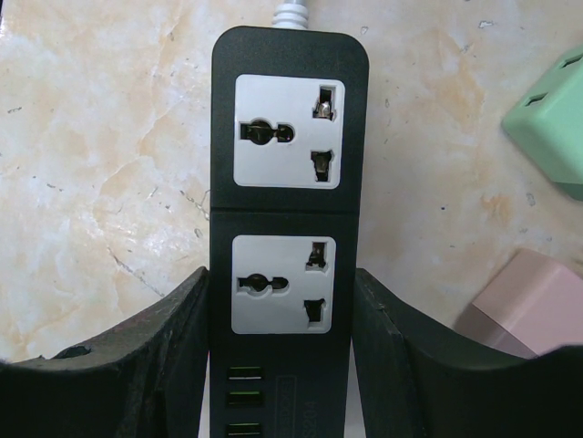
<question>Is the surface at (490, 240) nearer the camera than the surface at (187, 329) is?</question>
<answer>no</answer>
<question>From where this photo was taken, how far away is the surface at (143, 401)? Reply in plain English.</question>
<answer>Measured from the camera, the surface at (143, 401) is 7.3cm away.</answer>
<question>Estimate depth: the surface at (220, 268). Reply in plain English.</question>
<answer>The estimated depth of the surface at (220, 268) from the camera is 12.8cm.</answer>
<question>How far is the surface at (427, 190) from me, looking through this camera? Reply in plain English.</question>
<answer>The surface at (427, 190) is at a depth of 15.9cm.</answer>
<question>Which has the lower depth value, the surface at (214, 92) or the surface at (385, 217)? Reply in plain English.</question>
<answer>For the surface at (214, 92) versus the surface at (385, 217), closer to the camera is the surface at (214, 92).</answer>
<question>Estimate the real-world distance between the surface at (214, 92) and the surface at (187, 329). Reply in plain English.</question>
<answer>As the crow flies, the surface at (214, 92) to the surface at (187, 329) is 6.9cm.</answer>
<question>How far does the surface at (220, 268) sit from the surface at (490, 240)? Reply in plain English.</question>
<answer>The direct distance between the surface at (490, 240) and the surface at (220, 268) works out to 11.1cm.</answer>
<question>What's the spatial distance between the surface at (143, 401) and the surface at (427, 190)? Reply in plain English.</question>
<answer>Measured point to point, the surface at (143, 401) and the surface at (427, 190) are 12.8cm apart.</answer>
